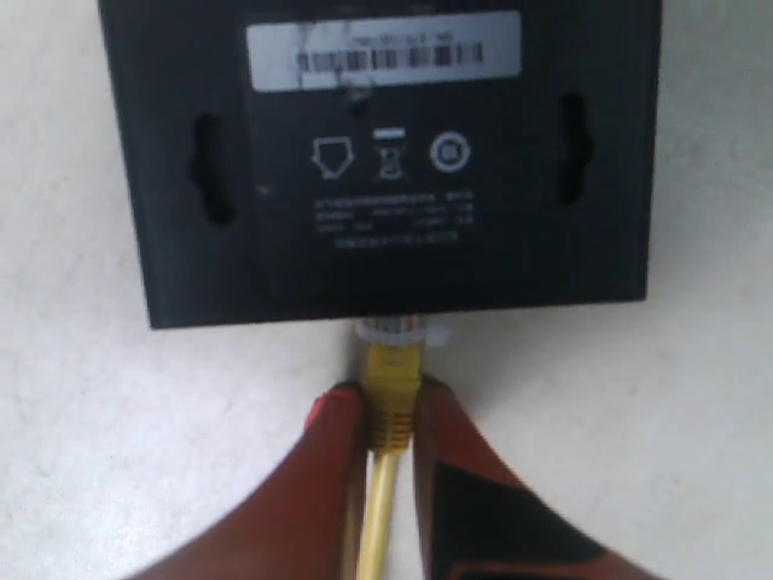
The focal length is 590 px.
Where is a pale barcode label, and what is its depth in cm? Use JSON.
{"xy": [323, 54], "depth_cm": 8.3}
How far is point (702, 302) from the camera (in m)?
0.127
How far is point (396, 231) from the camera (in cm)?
8.9
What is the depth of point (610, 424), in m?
0.132
